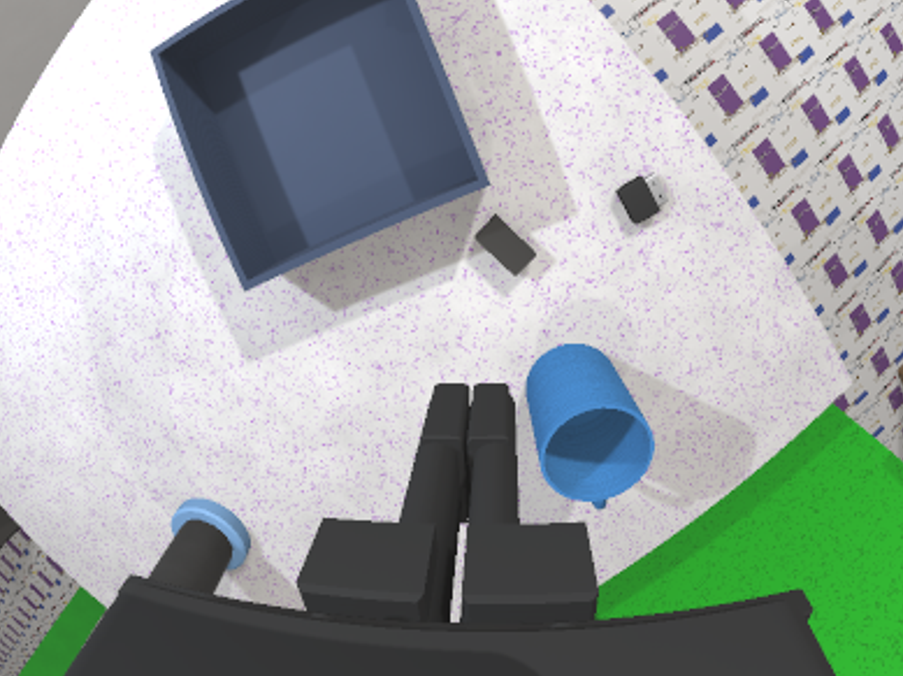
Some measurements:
The side offset from the fingertips to the block works out to nine millimetres to the right.
The gripper is lined up with the plug once it moves one hundred fourteen millimetres to the right and thirty-two millimetres up.
The horizontal offset in the image from the tool tip to the bin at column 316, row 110 is one hundred thirty-four millimetres to the left.
The gripper-frame vertical offset from the gripper line to the mug comes out to one hundred sixty-one millimetres down.
Relative to the gripper, the mug is on the right.
Before approaching the spot at column 184, row 94, the arm must first move two hundred twenty-six millimetres to the left and one hundred twenty-three millimetres up.
